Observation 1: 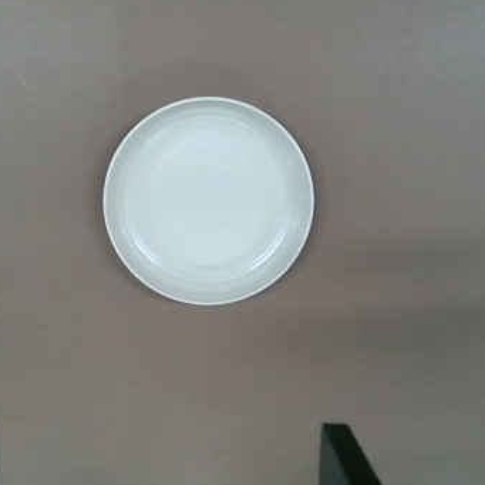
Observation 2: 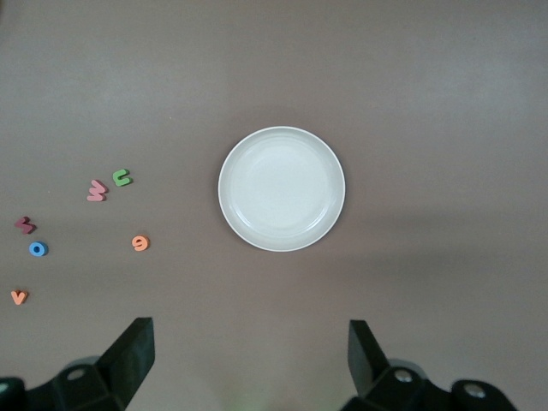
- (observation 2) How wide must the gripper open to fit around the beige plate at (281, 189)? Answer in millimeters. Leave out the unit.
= 200
